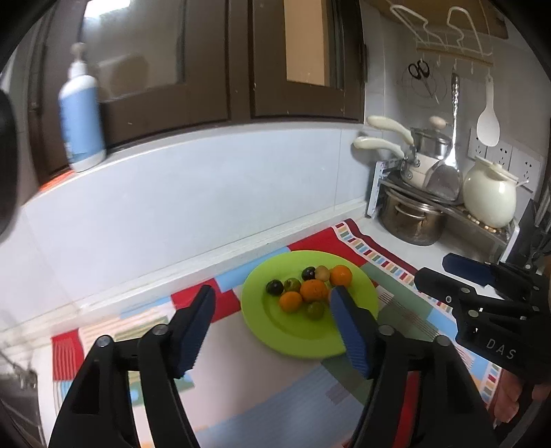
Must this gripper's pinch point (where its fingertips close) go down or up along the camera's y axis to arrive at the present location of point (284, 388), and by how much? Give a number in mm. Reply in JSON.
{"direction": "down", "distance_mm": 156}

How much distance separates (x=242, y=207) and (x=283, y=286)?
5.78 inches

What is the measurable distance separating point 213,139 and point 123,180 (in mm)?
137

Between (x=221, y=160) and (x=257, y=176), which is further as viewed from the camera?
(x=257, y=176)

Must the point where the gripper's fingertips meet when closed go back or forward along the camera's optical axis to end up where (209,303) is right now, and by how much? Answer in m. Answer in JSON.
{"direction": "back", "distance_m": 0.025}

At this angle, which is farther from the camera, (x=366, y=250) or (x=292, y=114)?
(x=366, y=250)

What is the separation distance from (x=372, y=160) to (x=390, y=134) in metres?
0.10

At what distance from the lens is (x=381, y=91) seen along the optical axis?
417 mm

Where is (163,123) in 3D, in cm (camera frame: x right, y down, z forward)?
(-17.3, -17.4, 26.8)

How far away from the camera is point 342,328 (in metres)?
0.09

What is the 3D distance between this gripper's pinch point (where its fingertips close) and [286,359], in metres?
0.18

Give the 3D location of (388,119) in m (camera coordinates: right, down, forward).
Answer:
(0.241, -0.239, 0.347)

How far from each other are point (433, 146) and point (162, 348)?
560 mm

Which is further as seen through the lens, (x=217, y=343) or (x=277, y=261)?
(x=277, y=261)

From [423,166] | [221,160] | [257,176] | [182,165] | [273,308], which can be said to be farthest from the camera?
[423,166]

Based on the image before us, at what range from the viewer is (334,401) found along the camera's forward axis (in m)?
0.19

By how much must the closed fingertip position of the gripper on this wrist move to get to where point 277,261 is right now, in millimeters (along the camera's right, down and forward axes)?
(8, 16, 259)

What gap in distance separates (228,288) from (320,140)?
1.062ft

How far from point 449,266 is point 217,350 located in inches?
11.78

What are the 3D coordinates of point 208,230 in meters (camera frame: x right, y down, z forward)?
(-0.105, -0.006, 0.332)

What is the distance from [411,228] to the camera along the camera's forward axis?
0.43 m

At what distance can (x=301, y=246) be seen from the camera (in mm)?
428

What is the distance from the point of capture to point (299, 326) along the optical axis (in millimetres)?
286

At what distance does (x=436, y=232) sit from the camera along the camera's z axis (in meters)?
0.42

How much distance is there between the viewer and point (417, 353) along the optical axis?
0.198 feet

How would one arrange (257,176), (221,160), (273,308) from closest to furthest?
(221,160), (273,308), (257,176)

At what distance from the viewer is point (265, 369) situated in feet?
0.77
